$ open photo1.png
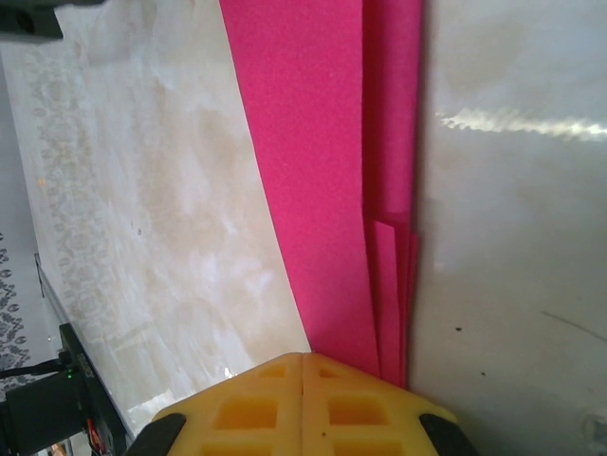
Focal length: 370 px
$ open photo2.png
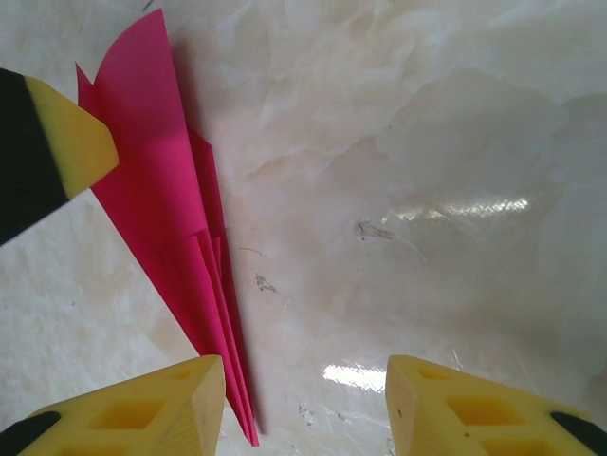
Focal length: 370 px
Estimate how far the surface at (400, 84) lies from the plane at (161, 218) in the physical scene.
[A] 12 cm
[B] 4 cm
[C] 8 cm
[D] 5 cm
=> A
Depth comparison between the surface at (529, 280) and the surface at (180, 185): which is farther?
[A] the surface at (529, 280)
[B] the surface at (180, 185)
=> B
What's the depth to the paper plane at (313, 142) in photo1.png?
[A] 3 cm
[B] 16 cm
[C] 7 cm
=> C
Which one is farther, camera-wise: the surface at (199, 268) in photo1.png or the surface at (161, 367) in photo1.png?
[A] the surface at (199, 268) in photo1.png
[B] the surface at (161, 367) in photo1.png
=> B
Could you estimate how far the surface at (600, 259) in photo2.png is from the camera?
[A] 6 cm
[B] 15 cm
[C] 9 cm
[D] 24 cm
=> C
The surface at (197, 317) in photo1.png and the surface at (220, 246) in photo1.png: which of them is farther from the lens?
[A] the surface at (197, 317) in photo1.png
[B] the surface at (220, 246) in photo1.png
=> A
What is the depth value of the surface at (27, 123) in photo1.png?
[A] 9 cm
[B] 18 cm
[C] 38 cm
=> C
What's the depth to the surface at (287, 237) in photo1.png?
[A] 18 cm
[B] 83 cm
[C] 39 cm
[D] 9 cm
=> D
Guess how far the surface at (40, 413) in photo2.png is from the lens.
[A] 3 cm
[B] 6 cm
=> B
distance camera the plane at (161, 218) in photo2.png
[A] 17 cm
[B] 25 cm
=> A
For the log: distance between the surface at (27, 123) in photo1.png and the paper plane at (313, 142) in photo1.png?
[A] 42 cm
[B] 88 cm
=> A
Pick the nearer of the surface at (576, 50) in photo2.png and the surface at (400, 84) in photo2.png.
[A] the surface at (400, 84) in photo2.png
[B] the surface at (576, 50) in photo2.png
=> B
